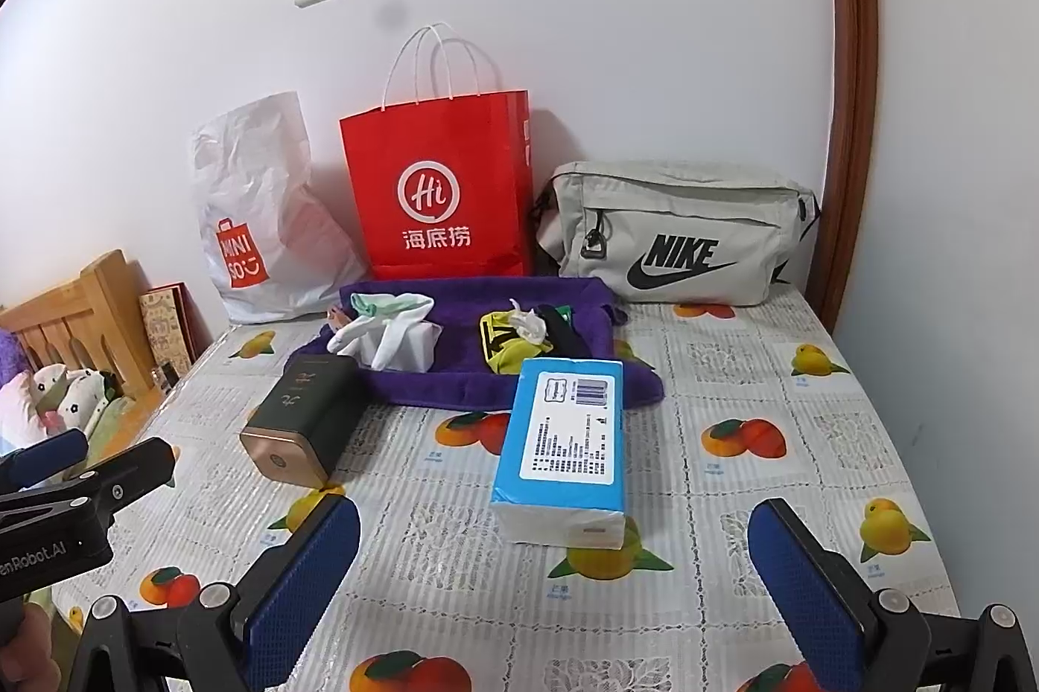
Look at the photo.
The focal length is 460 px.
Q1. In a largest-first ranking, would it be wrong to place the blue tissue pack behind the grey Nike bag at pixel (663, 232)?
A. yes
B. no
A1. B.

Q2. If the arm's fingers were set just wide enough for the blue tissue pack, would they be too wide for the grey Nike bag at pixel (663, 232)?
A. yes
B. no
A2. B.

